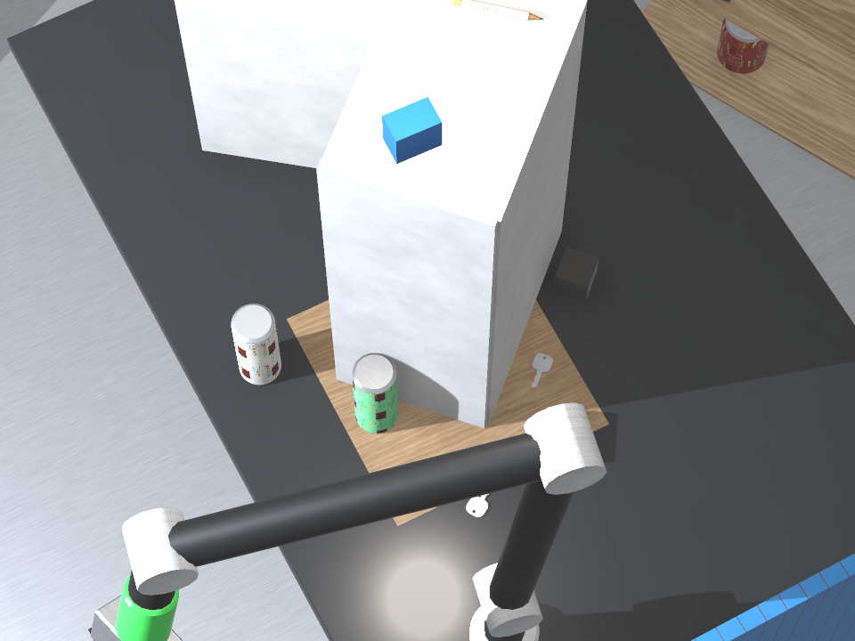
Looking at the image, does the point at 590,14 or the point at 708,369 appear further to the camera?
the point at 590,14

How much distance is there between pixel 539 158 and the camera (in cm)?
248.4

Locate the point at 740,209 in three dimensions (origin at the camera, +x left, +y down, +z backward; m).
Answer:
(-0.406, -0.144, -2.961)

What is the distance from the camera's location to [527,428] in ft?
7.225

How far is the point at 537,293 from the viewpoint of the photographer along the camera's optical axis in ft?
9.519

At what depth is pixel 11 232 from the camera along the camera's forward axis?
13.038ft

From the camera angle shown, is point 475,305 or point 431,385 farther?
point 431,385

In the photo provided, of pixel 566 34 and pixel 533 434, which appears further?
pixel 566 34

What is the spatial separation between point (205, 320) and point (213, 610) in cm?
91.9

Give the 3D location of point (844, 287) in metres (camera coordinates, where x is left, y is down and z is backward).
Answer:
(-0.717, -0.057, -3.926)

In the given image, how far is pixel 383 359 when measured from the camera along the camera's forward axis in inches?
107.30

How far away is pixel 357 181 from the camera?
7.748ft

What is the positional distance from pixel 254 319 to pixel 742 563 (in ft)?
2.159

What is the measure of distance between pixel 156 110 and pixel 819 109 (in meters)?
1.488

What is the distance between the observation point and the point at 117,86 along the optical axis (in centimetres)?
304.1

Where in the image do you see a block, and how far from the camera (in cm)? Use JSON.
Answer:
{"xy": [411, 130], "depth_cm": 233.3}

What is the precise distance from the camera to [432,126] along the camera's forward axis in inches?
91.97

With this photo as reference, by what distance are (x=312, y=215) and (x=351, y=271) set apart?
41.4 centimetres
